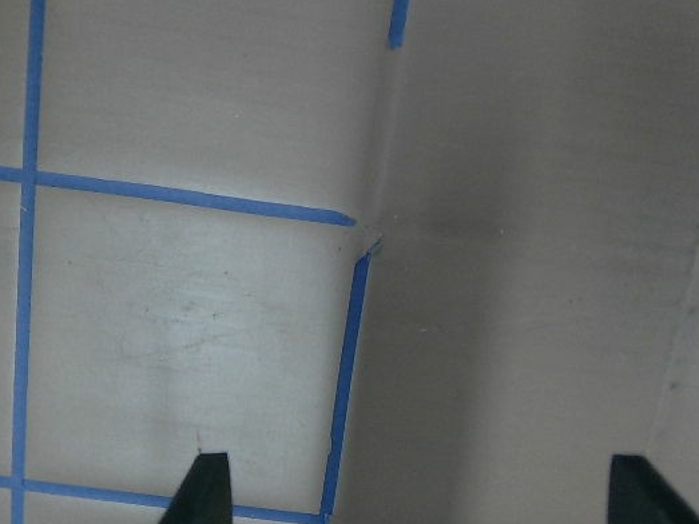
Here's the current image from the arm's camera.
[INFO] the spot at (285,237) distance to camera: 44 cm
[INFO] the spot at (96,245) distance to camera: 44 cm
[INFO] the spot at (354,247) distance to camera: 44 cm
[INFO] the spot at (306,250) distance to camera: 44 cm
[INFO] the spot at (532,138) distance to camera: 43 cm
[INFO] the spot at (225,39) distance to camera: 42 cm
